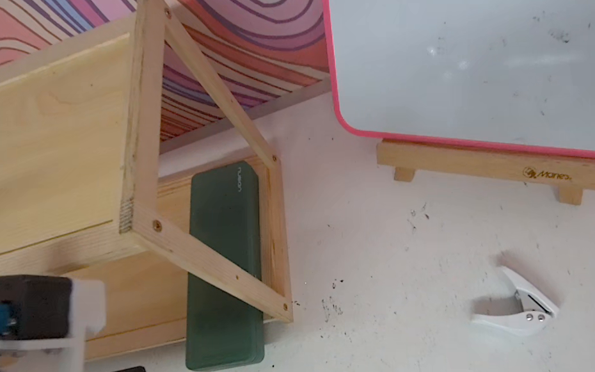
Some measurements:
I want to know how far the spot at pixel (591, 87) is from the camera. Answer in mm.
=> 315
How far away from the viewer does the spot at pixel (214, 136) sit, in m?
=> 0.583
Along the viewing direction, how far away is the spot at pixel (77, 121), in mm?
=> 324
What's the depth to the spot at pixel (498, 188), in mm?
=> 407
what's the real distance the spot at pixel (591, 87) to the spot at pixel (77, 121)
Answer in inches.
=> 14.8
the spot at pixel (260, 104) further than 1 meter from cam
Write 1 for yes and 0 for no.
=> 0
